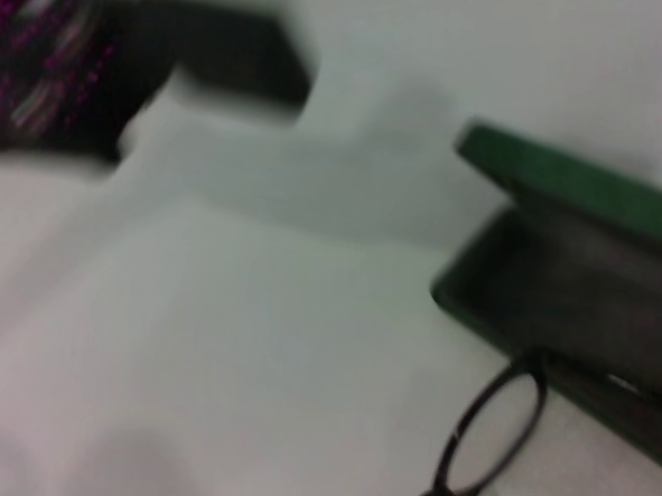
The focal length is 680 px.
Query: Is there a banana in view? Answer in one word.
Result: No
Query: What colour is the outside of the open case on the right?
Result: Dark green
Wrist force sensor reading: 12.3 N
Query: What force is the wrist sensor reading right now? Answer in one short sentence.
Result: The wrist force sensor reads 12.3 N.
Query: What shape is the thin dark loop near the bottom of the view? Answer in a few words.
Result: A narrow oval
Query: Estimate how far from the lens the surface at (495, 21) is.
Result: Maybe 0.421m.
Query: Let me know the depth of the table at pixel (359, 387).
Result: Looks like 0.314m.
